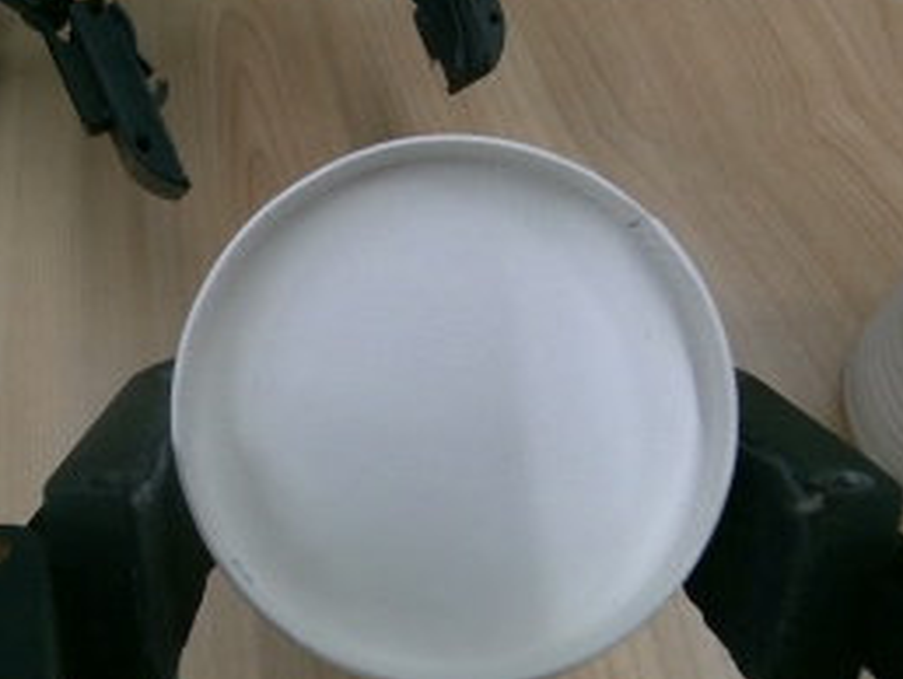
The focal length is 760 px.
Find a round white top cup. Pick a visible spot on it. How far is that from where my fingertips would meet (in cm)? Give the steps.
Where the fingertips would meet: at (433, 411), depth: about 11.2 cm
Round white top cup: at (453, 376), depth: about 8.0 cm
Ahead = object depth - fingertip depth = 8.0 - 11.2 = -3.2 cm
Right of the fingertips: about 0.0 cm
Down from the fingertips: about -0.6 cm
Distance = sqrt(ahead^2 + right^2 + down^2) = sqrt((-3.2)^2 + 0.0^2 + (-0.6)^2) = 3.3 cm
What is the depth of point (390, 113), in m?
0.283
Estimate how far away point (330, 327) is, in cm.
8.2
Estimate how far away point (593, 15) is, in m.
0.284
